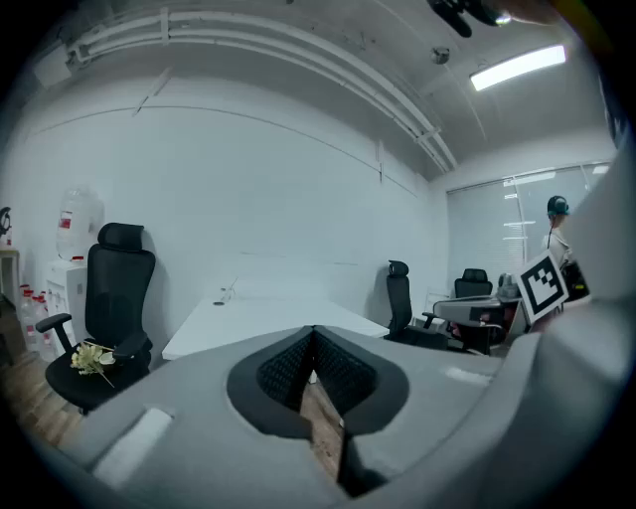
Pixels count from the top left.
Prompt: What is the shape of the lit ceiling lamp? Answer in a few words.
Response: A long, narrow rectangle

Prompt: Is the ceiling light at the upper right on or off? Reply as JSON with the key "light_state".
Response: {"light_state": "on"}

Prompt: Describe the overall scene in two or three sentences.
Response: A wide fisheye view shows a white-walled office with a white table, several black office chairs and pipes running near the ceiling. A bunch of flowers lies on the chair at the left, near a water dispenser and some bottles. At the right, someone wearing headgear stands near a glass partition, and a gripper fills the foreground.

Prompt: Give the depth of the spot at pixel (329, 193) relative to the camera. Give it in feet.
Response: 4.1

